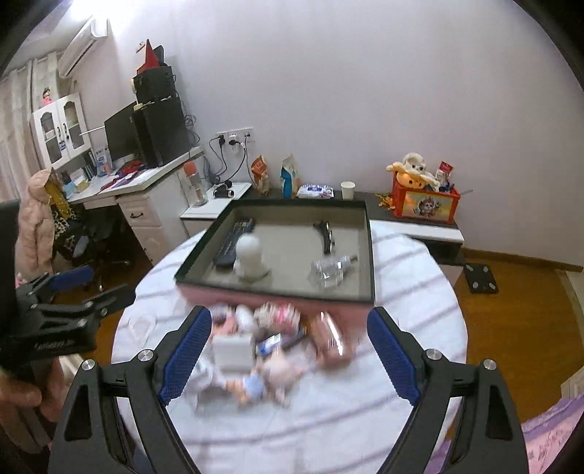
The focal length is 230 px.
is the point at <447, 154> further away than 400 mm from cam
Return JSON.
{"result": true}
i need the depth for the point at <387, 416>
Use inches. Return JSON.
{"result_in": 6.9}
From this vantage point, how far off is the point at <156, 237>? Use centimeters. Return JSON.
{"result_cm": 110.3}
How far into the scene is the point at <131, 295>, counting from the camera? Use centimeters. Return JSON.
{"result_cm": 14.8}
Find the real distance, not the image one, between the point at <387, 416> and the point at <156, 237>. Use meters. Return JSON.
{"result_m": 1.275}
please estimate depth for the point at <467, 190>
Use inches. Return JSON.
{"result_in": 38.2}
